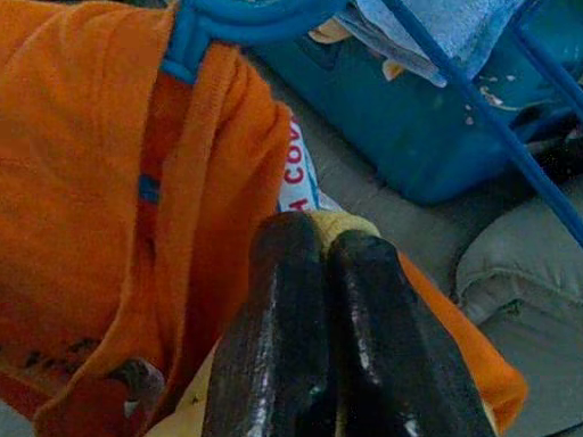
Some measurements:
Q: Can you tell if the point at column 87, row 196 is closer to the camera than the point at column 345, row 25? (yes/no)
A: Yes.
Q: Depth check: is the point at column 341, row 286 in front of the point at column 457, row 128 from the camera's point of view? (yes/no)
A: Yes.
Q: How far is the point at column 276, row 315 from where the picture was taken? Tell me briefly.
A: Estimated at 2.6 in.
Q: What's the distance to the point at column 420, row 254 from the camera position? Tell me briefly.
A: Approximately 22.0 in.
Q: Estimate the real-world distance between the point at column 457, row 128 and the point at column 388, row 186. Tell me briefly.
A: 5.1 in
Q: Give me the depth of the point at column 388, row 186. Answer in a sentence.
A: The point at column 388, row 186 sits about 24.0 in away.
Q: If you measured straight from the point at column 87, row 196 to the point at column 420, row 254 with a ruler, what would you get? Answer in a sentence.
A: That's roughly 18.6 in.
